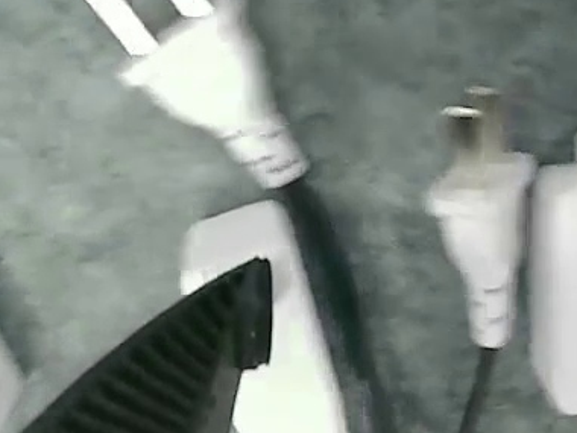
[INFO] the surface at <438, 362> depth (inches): 7
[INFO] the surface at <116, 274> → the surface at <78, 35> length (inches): 2
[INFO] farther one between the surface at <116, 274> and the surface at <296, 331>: surface at <116, 274>
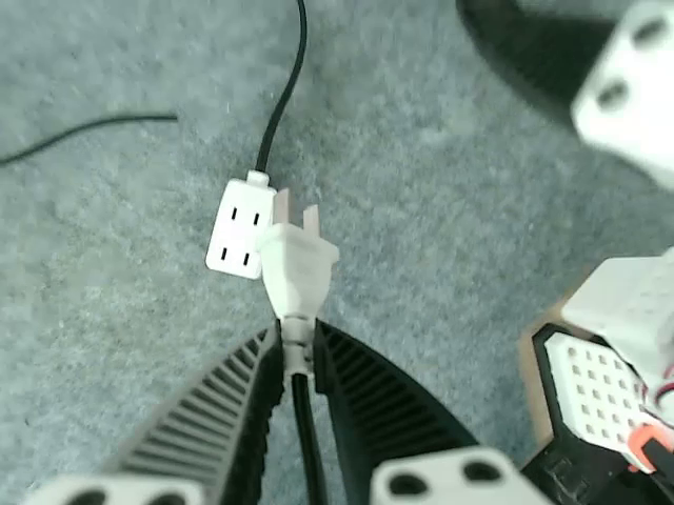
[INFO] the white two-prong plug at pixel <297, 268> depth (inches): 6
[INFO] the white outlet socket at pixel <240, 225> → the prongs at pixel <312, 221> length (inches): 4
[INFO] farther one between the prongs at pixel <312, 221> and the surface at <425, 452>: prongs at pixel <312, 221>
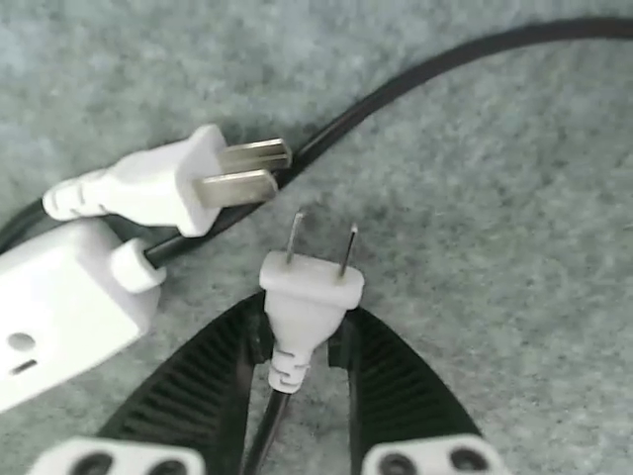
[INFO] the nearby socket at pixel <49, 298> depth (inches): 4
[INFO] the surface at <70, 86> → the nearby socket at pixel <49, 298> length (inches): 2
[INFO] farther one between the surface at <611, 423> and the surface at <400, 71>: surface at <611, 423>
